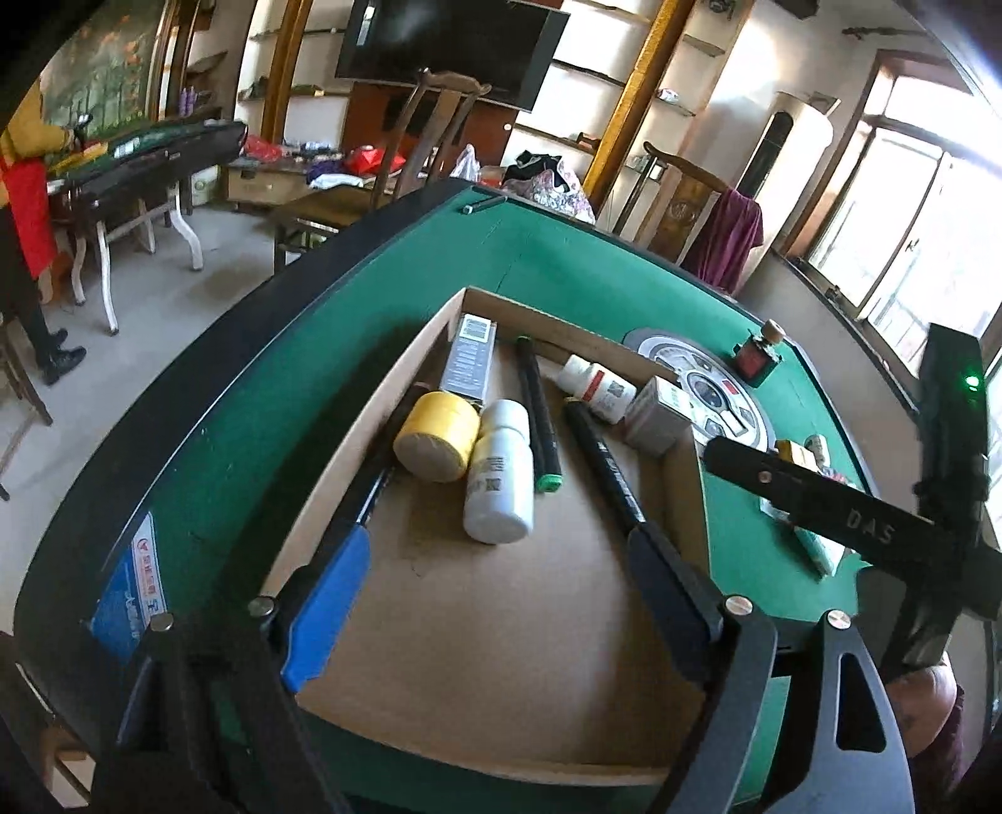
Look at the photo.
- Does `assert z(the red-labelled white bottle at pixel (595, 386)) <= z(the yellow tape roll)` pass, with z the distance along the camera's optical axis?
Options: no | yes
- no
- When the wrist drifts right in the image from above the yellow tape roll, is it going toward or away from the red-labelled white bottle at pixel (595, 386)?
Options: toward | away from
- toward
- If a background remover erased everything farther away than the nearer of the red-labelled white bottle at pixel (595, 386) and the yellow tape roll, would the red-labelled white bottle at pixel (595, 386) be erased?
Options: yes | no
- yes
